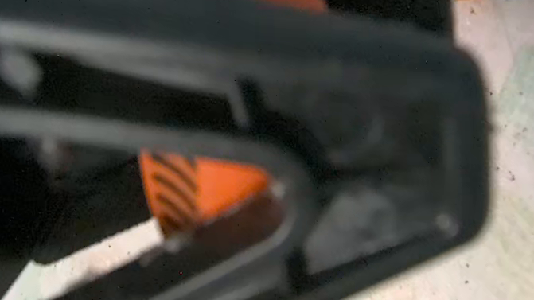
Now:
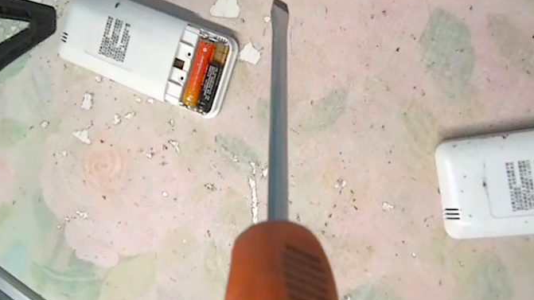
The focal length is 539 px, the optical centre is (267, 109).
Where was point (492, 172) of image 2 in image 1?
out of view
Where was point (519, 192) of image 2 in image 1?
out of view
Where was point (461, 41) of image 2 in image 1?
out of view
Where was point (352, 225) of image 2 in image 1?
out of view
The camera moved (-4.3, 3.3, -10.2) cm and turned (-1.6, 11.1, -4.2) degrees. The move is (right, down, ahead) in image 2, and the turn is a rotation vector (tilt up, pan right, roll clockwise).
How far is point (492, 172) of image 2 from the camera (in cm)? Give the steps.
Same point in image 1: out of view, so can't triangulate
Depth by eye ≈ 30.3 cm
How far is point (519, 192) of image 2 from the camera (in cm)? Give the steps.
Same point in image 1: out of view, so can't triangulate
Depth by eye ≈ 29.9 cm
